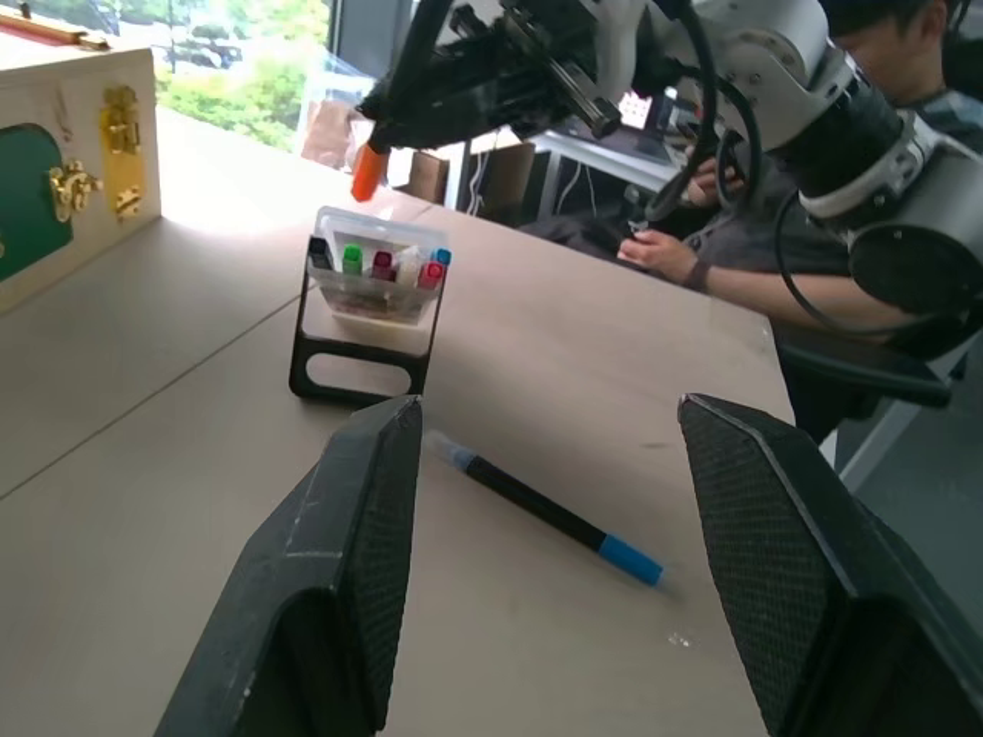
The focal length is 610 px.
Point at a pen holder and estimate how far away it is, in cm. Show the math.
Position in the image: (357, 298)
Edge pixels: (299, 315), (433, 339)
Apparent span = sqrt((433 - 299)**2 + (339 - 315)**2) = 136 px
Real span ~ 7.5 cm
Depth = focal length * real span / apparent span = 610 * 7.5 / 136 = 33.6 cm
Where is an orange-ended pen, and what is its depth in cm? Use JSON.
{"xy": [370, 168], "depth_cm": 30.7}
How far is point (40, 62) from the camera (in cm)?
32.9
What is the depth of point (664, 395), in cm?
42.9
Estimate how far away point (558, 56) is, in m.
0.251
